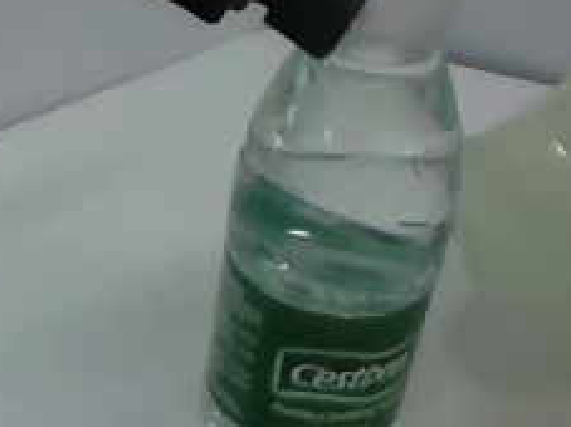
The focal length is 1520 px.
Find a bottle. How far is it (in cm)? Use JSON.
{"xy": [348, 174], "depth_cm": 38.1}
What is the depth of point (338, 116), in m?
0.379
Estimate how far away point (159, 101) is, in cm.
87.9
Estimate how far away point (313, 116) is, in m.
0.384
